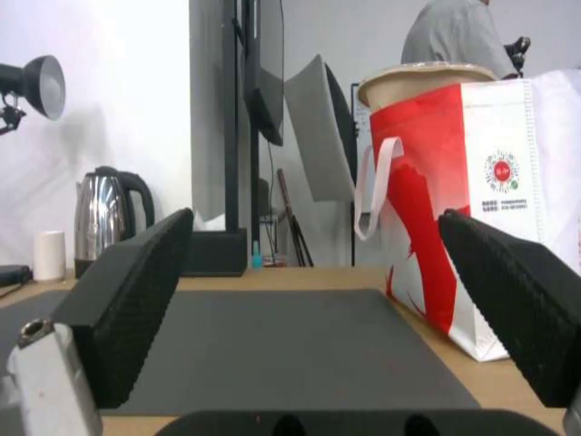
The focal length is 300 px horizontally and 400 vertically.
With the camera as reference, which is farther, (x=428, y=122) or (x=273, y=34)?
(x=273, y=34)

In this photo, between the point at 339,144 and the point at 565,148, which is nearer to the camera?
the point at 565,148

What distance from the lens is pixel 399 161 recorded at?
467 mm

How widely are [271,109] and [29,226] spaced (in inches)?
33.92

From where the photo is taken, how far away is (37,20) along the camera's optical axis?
89.8cm

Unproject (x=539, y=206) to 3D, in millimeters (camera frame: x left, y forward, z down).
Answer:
(-334, 394, -13)

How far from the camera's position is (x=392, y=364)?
39.4 centimetres

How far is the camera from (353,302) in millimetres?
638

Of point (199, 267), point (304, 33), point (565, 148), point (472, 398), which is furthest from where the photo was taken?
point (304, 33)

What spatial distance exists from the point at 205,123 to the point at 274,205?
6.893ft

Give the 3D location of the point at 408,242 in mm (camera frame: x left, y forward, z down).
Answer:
(-189, 480, 29)

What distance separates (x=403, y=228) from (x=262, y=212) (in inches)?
64.31

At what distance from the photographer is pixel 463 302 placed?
1.344 feet

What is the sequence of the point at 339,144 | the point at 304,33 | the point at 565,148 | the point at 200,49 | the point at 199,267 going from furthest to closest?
the point at 304,33, the point at 339,144, the point at 200,49, the point at 199,267, the point at 565,148

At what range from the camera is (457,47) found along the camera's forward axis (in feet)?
3.319

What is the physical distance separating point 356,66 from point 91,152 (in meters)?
2.487

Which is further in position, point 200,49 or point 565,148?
point 200,49

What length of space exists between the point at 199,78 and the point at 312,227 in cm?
232.5

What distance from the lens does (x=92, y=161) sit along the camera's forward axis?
0.929m

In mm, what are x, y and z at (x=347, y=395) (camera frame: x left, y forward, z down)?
(-62, 331, 150)

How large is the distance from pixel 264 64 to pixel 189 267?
1.693 feet

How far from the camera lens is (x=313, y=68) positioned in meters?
1.697

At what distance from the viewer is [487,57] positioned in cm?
95.0
